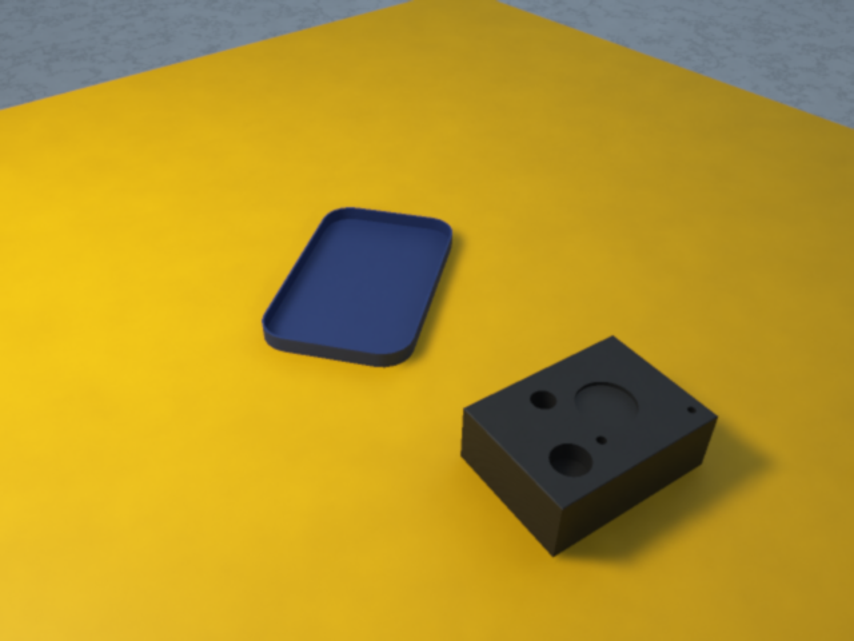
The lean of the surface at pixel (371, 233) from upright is 90°.
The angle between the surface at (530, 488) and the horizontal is 89°.
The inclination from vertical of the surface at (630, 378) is 90°.
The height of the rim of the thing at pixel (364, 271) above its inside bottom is 1.1 cm.
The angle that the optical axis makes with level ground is 39°.
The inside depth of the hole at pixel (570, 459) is 1.3 cm.
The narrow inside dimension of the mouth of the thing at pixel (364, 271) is 11.3 cm.
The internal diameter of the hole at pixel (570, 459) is 2.5 cm.
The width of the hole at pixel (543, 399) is 1.6 cm.
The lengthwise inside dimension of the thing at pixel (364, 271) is 18.3 cm.
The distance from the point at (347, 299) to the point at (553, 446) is 23.7 cm.
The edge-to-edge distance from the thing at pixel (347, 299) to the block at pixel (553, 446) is 9.5 cm.
